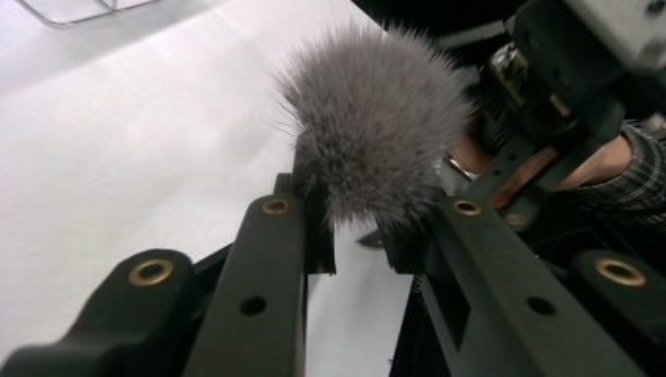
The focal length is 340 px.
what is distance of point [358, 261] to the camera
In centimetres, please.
24.7 cm

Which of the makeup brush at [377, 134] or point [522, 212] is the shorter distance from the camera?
the makeup brush at [377, 134]

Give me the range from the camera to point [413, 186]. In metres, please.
0.089 m

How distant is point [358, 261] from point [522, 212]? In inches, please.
4.8 in

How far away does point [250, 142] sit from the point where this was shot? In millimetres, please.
247 mm

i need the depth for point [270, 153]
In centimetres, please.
25.2 cm

